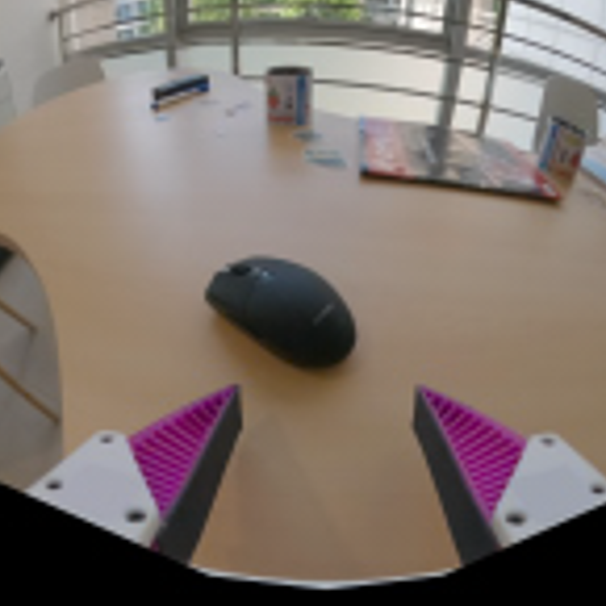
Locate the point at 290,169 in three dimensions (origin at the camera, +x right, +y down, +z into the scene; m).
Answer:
(-0.016, -0.156, 0.410)

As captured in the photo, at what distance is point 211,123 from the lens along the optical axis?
1.714 ft

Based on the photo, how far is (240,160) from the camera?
0.43m

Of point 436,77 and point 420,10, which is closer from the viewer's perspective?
point 420,10

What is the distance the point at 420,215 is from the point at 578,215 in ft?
0.79

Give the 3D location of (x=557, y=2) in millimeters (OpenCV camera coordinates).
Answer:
(1286, -1479, 980)

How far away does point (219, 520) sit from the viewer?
0.541ft

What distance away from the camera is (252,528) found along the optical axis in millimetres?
163

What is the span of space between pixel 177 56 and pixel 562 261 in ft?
6.85

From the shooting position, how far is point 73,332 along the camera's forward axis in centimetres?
24.3

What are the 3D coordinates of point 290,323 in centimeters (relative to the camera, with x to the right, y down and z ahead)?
(-0.8, 1.3, 22.0)

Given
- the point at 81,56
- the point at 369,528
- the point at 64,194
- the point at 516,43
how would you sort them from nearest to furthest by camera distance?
the point at 369,528 → the point at 64,194 → the point at 516,43 → the point at 81,56

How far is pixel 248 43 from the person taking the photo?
4.890ft

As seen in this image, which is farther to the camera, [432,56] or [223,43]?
[223,43]

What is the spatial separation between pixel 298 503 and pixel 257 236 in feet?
0.75

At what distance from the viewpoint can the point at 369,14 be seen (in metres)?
1.31

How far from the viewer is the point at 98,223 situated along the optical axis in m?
0.34

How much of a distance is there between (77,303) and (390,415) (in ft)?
0.83

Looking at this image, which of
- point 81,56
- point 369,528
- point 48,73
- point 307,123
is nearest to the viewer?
point 369,528

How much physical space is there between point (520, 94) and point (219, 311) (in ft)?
6.32

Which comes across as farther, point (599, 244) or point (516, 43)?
point (516, 43)

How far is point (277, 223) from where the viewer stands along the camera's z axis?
33.6 cm

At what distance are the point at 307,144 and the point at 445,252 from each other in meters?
0.26
